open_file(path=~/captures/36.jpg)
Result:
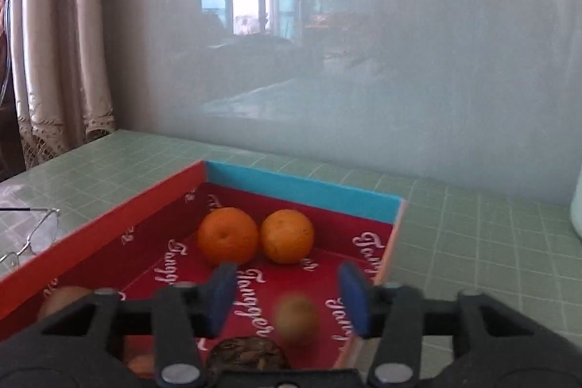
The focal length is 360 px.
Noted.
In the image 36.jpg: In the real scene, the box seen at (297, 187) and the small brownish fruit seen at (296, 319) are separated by 11 cm, point to point.
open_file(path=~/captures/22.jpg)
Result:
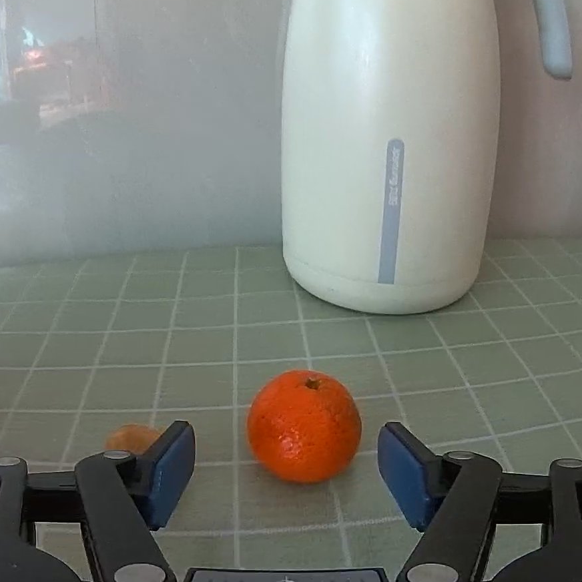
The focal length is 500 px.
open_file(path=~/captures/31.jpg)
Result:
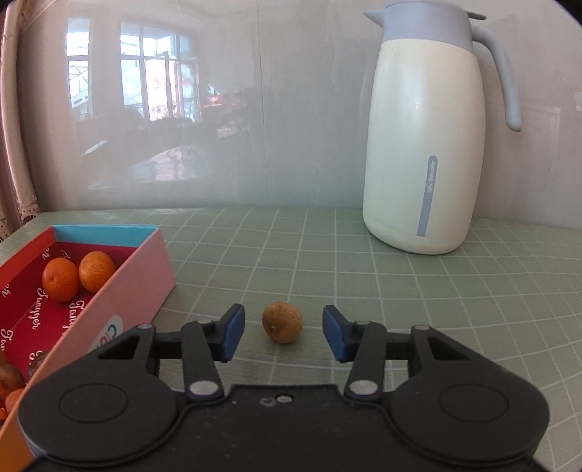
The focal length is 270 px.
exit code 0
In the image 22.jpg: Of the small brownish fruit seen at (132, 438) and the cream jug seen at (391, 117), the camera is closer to the small brownish fruit.
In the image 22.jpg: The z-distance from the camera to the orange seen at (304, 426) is 17 cm.
